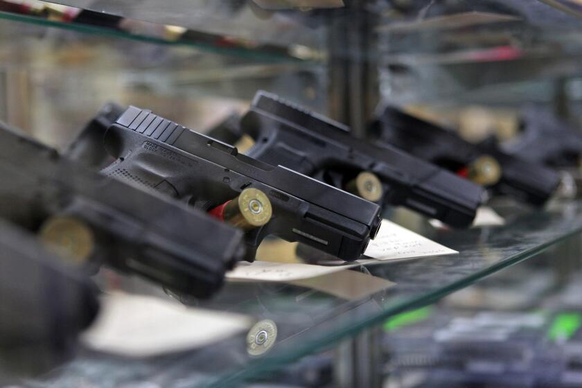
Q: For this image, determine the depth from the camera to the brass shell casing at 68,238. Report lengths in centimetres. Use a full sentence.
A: From the viewpoint of this photo, the brass shell casing at 68,238 is 40.2 cm away.
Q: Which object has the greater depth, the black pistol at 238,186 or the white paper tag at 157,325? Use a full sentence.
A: Seen from the camera, of the black pistol at 238,186 and the white paper tag at 157,325 the further one is the black pistol.
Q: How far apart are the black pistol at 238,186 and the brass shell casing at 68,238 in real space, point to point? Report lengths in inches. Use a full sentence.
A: The 3D distance between the black pistol at 238,186 and the brass shell casing at 68,238 comes to 5.5 in.
